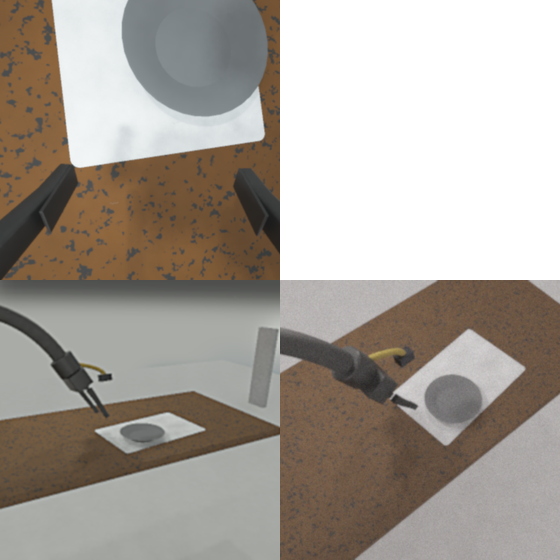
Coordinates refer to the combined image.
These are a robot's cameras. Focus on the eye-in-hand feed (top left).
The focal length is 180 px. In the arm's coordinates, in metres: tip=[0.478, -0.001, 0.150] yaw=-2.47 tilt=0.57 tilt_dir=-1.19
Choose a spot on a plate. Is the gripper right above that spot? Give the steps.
Plate: at (194, 40)
Going straight down, the gripper lands at: (142, 159)
Offset right in the image ~ 0.052 m
Offset up in the image ~ 0.126 m
Image right, in the arm's axes = (cos(yaw), sin(yaw)) = (cos(-2.47), sin(-2.47)) = (-0.783, -0.622)
Image up, in the arm's axes = (-sin(yaw), cos(yaw)) = (0.622, -0.783)
Move = offset right * image right + offset up * image up = 0.052 * (-0.783, -0.622) + 0.126 * (0.622, -0.783) = (0.038, -0.131) m
Target = tip + move = (0.478, -0.001) + (0.038, -0.131) = (0.516, -0.132) m
Distance to move = sqrt(0.038**2 + (-0.131)**2) = 0.136 m
Lined up (within 0.02 m)? 0.136 >= 0.02, so no
